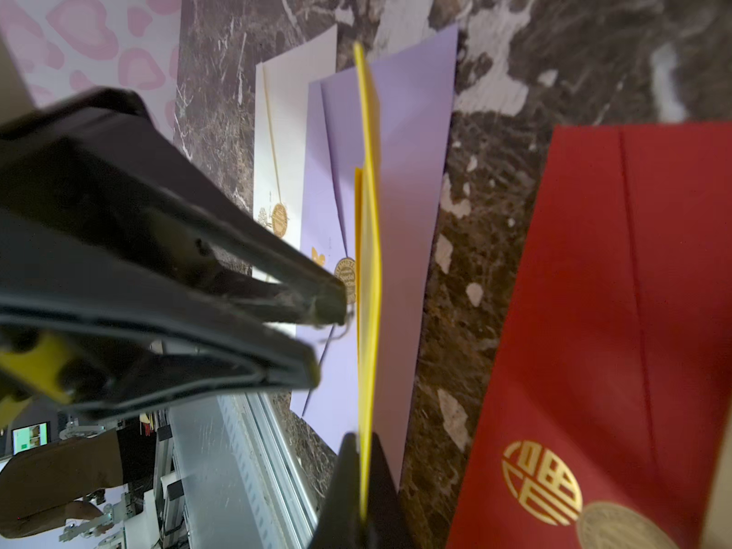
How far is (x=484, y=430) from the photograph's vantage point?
4.94 inches

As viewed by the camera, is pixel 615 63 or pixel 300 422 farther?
pixel 300 422

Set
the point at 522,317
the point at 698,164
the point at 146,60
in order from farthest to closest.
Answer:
the point at 146,60 > the point at 522,317 > the point at 698,164

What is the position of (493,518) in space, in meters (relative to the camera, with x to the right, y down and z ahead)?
(0.051, 0.091, 0.124)

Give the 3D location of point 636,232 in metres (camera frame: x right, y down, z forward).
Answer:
(0.075, -0.011, 0.087)

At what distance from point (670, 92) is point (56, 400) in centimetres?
16.7

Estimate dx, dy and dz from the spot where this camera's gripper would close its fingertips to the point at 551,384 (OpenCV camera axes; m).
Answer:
(0.065, -0.016, 0.011)

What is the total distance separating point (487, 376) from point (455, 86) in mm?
110

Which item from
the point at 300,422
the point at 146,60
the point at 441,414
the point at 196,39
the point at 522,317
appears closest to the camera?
the point at 522,317

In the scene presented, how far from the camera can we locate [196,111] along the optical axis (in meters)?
0.408

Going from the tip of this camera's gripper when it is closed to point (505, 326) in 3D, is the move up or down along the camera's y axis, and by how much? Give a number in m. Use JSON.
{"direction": "up", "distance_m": 0.033}

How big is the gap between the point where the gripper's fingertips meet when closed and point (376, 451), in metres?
0.014

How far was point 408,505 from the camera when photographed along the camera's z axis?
0.524ft

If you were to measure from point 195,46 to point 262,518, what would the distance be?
527mm

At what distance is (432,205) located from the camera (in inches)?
5.45

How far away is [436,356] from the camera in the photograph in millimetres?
141

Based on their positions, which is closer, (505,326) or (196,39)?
(505,326)

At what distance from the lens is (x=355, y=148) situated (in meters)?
0.173

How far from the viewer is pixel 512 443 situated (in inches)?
4.62

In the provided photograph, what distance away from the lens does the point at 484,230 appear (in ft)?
0.399

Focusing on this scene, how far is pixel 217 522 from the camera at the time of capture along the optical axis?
43.2 centimetres

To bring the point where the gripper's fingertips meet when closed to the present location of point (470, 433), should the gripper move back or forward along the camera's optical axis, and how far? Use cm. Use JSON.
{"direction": "forward", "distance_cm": 3.6}

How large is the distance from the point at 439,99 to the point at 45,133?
0.423 feet

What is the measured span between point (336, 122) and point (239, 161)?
164 mm

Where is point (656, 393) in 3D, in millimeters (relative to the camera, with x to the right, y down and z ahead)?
(80, 31, 87)

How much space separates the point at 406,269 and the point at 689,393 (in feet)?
0.325

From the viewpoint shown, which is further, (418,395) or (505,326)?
(418,395)
